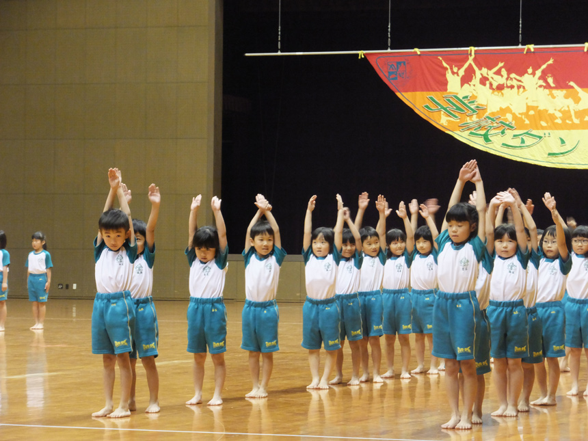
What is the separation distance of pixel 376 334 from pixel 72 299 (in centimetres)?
1928

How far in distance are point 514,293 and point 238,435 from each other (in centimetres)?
273

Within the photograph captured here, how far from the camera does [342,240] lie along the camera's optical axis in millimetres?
13783

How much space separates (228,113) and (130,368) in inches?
912

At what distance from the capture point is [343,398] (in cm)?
1196

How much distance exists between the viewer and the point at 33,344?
18007 millimetres

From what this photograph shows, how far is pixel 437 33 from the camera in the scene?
31565mm

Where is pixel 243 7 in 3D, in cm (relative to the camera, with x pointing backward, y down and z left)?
(-3349, -524, 124)

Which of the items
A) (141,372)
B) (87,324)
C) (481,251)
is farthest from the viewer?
(87,324)

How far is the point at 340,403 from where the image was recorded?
11536mm

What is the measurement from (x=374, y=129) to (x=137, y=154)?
5643 mm

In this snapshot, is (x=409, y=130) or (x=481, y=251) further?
(x=409, y=130)

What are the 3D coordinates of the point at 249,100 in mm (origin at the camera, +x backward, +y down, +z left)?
(-33699, -2965, 1110)

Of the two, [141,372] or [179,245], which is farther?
[179,245]

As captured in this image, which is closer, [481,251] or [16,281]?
[481,251]

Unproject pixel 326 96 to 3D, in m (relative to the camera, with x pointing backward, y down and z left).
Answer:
(-32.98, -3.00, -0.79)

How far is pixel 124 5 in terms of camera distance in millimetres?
32437

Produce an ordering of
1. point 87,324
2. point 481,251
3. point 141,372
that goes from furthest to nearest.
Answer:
point 87,324 → point 141,372 → point 481,251

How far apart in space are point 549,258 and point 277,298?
19585 mm

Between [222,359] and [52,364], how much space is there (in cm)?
431

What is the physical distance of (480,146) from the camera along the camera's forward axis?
24.7 m

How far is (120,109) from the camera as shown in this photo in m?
32.3

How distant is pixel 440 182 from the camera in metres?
31.4
